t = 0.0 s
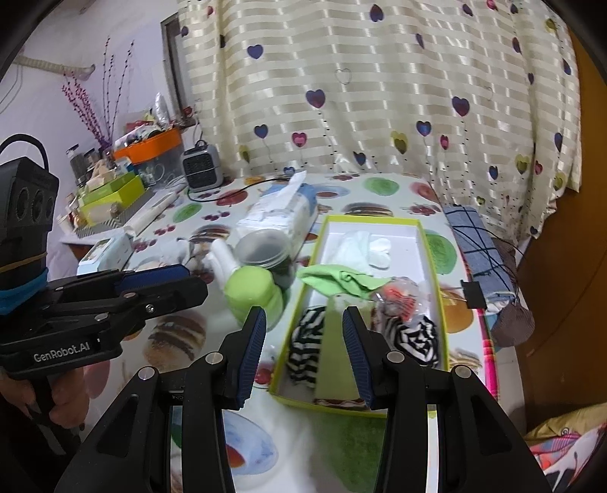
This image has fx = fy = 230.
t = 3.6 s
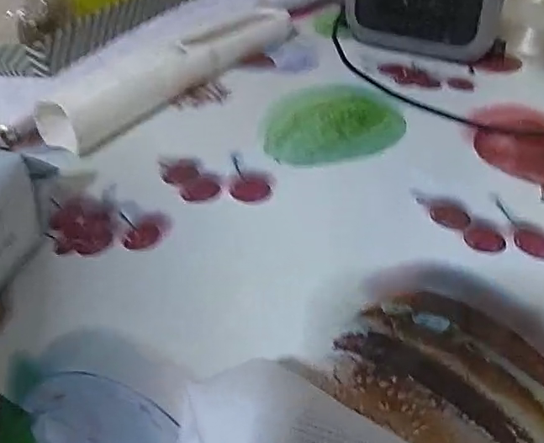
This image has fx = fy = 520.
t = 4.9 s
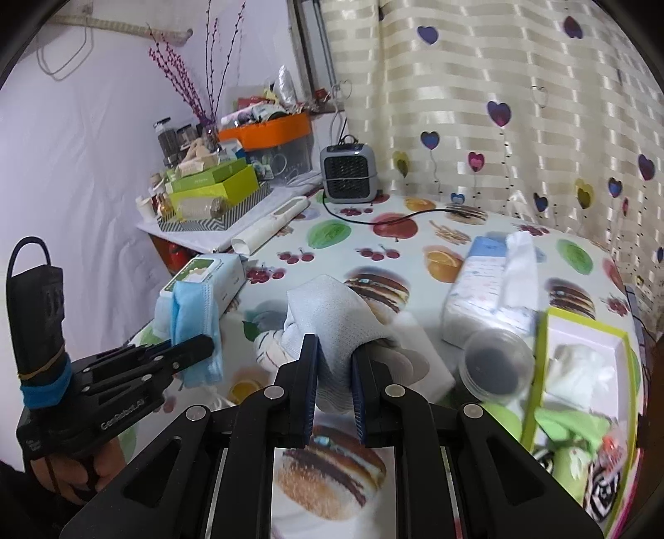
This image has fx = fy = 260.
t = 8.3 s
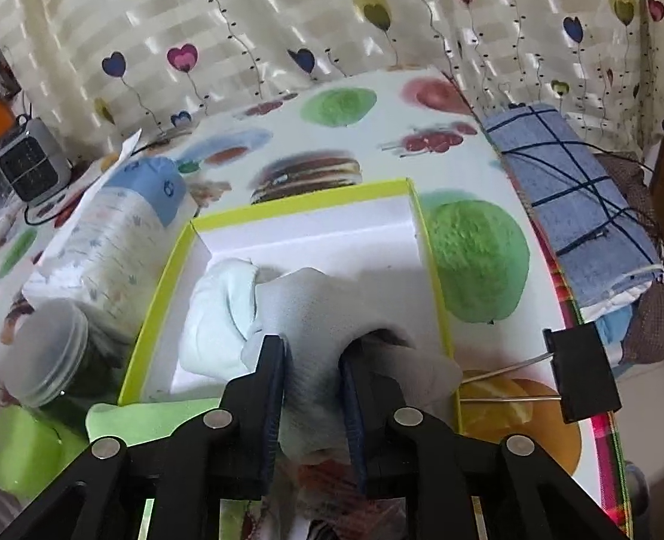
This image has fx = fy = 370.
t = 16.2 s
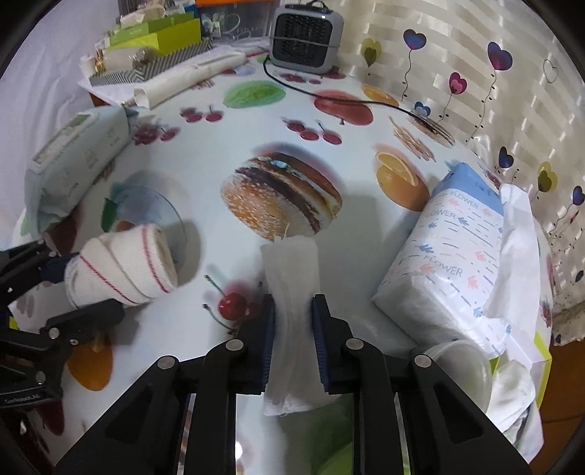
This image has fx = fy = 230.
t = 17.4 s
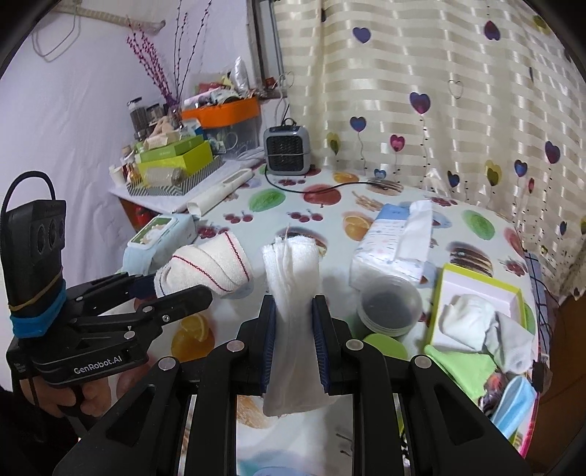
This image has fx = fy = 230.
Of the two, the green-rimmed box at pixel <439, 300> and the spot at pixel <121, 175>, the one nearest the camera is the green-rimmed box at pixel <439, 300>.
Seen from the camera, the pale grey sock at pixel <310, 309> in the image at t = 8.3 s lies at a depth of 12.2 centimeters.
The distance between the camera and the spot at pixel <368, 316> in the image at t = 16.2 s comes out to 14.4 centimeters.
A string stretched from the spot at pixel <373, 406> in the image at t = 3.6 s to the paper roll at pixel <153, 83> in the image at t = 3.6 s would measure 24.5 centimeters.
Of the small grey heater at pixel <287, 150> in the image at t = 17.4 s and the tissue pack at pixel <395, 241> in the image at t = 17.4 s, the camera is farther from the small grey heater.
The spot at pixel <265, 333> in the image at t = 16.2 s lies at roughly 8.6 centimeters from the camera.
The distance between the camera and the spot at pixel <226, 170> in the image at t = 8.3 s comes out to 34.5 centimeters.
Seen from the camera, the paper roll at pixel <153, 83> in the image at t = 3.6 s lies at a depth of 32.1 centimeters.
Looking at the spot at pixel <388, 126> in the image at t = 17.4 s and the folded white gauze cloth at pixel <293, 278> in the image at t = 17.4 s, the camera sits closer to the folded white gauze cloth at pixel <293, 278> in the image at t = 17.4 s.
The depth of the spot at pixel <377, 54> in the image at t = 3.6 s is 38.8 centimeters.
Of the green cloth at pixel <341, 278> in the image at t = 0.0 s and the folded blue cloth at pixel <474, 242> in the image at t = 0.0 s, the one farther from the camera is the folded blue cloth.
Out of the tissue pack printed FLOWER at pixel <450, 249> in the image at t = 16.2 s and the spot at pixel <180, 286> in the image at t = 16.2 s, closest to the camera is the tissue pack printed FLOWER at pixel <450, 249> in the image at t = 16.2 s.
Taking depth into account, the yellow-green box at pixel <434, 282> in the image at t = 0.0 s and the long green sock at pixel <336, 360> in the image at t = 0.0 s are 14.9 centimeters apart.
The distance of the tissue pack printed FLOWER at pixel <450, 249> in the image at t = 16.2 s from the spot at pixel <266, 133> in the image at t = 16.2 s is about 19.9 centimeters.
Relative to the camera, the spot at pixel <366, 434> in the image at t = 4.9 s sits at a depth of 6.6 centimeters.
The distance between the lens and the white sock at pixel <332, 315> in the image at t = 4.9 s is 12.2 centimeters.
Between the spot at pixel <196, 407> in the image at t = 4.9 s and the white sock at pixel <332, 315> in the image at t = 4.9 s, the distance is 7.5 centimeters.
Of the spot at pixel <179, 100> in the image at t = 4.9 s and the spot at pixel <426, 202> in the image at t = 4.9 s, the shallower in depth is the spot at pixel <426, 202> in the image at t = 4.9 s.
